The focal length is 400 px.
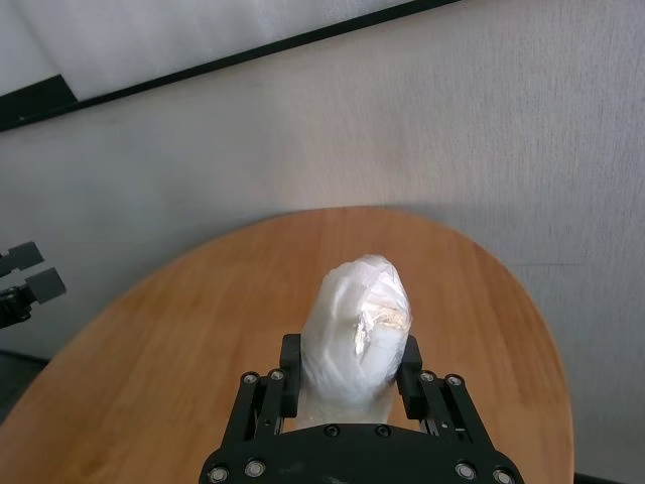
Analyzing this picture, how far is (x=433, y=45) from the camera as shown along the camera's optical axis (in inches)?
16.84

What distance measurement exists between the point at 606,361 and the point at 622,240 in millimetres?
239

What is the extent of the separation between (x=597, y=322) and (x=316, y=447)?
623 mm

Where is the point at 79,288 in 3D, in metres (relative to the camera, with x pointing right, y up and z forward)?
(-0.720, -0.132, 1.167)

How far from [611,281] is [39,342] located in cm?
199.0

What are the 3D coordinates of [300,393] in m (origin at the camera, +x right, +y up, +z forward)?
(-0.008, -0.058, 0.154)

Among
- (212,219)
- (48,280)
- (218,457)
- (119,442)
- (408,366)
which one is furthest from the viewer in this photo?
(212,219)

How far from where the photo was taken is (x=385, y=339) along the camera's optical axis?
5.49 inches

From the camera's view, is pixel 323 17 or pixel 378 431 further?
pixel 323 17

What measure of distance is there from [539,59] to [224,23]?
355 millimetres

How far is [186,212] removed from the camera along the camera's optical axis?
759mm

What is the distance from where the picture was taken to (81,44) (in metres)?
0.563

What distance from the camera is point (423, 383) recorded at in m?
0.135

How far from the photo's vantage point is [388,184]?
560 millimetres

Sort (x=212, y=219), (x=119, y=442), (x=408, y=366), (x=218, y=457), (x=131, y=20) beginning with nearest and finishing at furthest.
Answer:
(x=218, y=457) → (x=408, y=366) → (x=119, y=442) → (x=131, y=20) → (x=212, y=219)

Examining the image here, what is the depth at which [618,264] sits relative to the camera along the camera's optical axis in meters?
0.510

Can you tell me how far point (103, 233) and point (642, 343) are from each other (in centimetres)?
104.7

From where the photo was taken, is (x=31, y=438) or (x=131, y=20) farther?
(x=131, y=20)

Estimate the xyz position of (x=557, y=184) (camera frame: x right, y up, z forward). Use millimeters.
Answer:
(283, 72, 474)

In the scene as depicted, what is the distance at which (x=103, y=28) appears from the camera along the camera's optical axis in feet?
1.753

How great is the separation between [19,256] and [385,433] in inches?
13.66

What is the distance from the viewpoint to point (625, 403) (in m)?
0.660

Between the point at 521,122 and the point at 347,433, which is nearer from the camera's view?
the point at 347,433
